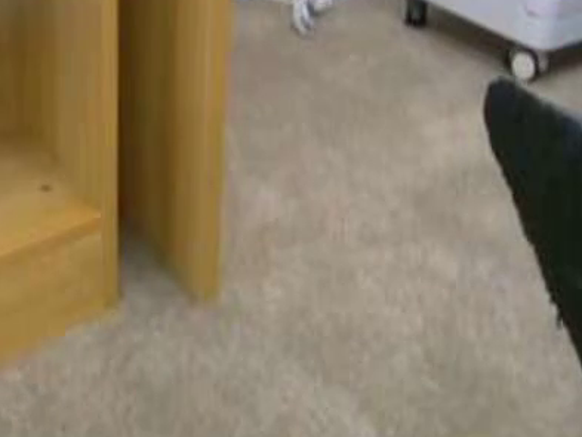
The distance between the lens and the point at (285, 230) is 88.8 cm.
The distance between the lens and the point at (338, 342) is 75.2 cm.
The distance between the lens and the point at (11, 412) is 62.4 cm.
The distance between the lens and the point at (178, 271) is 78.3 cm.
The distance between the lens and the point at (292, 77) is 123.8 cm.
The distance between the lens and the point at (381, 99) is 119.7 cm.
